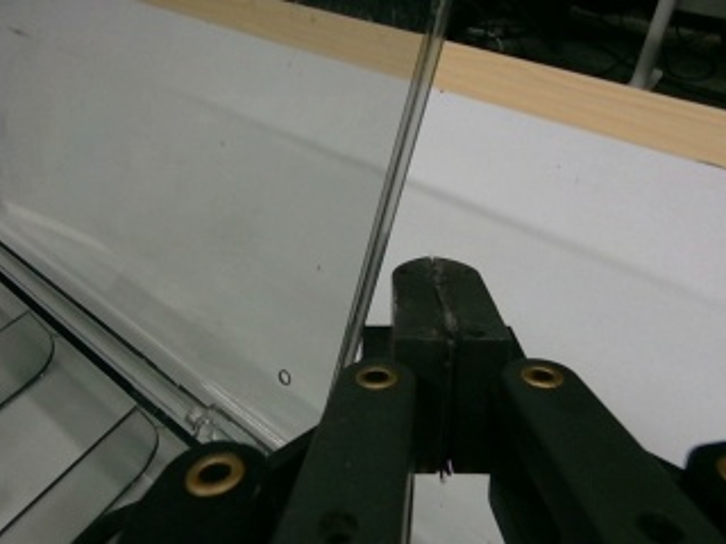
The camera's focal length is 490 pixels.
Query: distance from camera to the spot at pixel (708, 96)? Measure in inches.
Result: 52.3in
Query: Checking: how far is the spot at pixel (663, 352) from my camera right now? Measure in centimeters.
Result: 16.0cm
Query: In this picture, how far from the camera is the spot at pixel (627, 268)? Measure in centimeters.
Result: 18.5cm
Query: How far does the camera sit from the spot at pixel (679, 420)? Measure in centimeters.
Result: 14.5cm
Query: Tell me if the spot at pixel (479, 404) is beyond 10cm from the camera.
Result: no
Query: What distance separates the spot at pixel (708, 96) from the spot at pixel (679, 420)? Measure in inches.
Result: 61.7in
